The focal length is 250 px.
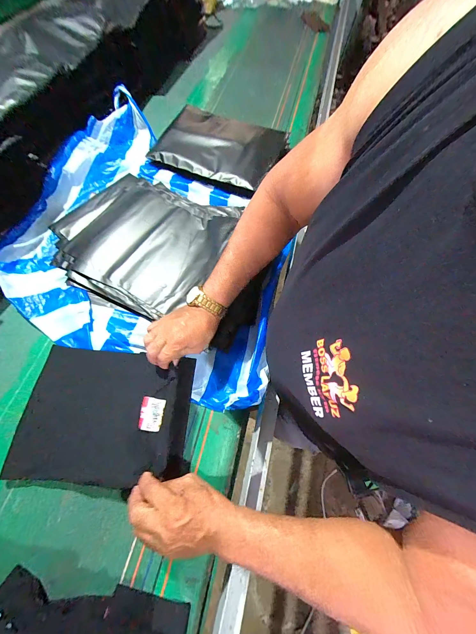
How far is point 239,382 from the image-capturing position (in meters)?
0.477

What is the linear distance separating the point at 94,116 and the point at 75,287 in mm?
479

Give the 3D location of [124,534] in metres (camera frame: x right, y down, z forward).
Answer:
(-0.178, 0.340, 0.387)

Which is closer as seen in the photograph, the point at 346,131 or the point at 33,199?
the point at 346,131

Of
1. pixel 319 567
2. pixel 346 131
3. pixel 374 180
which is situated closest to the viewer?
pixel 374 180

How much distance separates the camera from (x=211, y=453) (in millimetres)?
442

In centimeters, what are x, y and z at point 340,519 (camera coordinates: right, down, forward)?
(13.0, 25.9, 31.6)

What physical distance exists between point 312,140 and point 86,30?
2.380 ft

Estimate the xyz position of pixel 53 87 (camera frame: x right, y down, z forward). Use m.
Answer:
(-0.413, -0.514, 0.554)

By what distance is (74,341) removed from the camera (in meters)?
0.499

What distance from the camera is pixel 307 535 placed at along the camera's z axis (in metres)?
0.298

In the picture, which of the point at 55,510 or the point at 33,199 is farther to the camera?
the point at 33,199

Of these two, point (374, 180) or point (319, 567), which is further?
point (319, 567)

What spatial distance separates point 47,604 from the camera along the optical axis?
13.15 inches

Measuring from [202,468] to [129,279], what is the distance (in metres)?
0.394

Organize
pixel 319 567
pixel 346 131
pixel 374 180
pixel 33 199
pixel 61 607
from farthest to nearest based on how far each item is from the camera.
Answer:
pixel 33 199, pixel 61 607, pixel 319 567, pixel 346 131, pixel 374 180

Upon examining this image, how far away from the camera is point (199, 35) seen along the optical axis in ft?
3.534

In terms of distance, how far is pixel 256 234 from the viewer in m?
0.404

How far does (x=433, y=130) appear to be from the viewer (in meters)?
0.158

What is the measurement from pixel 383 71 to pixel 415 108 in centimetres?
5.2

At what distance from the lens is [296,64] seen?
1.035 meters

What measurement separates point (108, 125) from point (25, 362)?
0.637 m

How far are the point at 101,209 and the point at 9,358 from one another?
382mm
